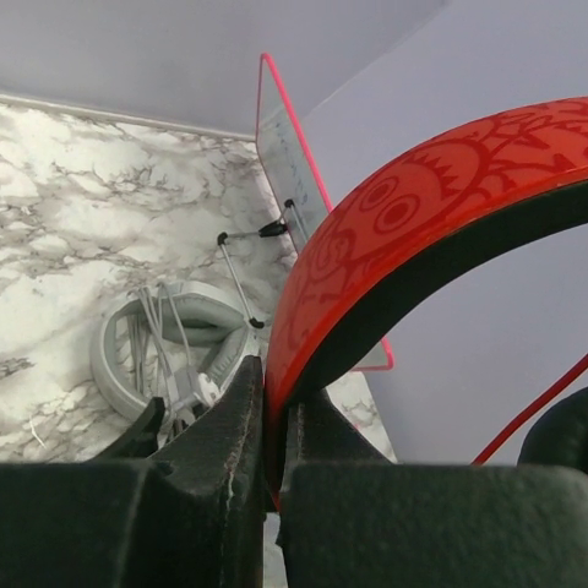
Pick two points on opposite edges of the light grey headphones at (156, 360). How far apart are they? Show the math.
True size ≈ 18.5 cm
Edges: (114, 408), (220, 289)
Apparent size = sqrt((220 - 114)^2 + (408 - 289)^2) = 159 px
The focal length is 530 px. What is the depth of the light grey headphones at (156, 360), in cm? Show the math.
Distance from the camera = focal length * true size / apparent size = 530 * 18.5 / 159 = 61.7 cm
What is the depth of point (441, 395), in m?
0.919
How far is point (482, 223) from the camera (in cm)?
9.0
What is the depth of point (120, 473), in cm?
3.3
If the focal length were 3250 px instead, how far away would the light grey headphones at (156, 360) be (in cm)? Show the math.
Distance from the camera = focal length * true size / apparent size = 3250 * 18.5 / 159 = 378.1 cm
